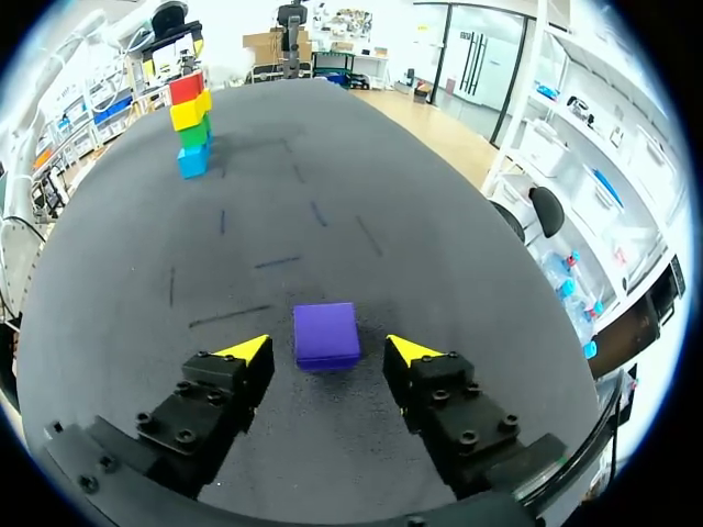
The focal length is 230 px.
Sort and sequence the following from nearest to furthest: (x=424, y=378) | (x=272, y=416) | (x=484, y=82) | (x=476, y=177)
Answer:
1. (x=424, y=378)
2. (x=272, y=416)
3. (x=476, y=177)
4. (x=484, y=82)

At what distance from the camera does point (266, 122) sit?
335 millimetres

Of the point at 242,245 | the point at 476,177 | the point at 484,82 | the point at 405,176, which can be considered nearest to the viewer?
the point at 242,245

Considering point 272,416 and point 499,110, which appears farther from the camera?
point 499,110

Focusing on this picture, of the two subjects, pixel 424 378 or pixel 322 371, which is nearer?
pixel 424 378

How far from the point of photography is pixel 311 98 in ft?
1.448

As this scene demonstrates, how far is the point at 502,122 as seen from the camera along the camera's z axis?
2.314m

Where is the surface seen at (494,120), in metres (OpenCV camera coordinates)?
(2.445, -2.116, 2.520)

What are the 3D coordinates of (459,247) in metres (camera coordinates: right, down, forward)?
(0.109, -0.008, 0.188)

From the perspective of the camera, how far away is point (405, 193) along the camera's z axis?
0.747 feet

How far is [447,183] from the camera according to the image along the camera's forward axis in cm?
25.1

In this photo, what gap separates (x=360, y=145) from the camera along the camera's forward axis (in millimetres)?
290

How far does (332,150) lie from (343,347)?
245mm

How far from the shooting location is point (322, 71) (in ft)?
9.796

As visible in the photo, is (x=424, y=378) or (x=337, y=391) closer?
(x=424, y=378)

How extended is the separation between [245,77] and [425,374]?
430.6 cm

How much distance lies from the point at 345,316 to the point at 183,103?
0.272 m

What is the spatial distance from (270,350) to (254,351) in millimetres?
19

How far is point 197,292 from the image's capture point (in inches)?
5.65

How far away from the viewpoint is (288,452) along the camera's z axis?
89mm

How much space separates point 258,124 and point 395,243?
1.020 ft

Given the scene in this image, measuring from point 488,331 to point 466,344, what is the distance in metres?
0.025

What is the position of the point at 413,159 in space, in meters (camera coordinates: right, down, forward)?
(0.101, -0.129, 0.279)
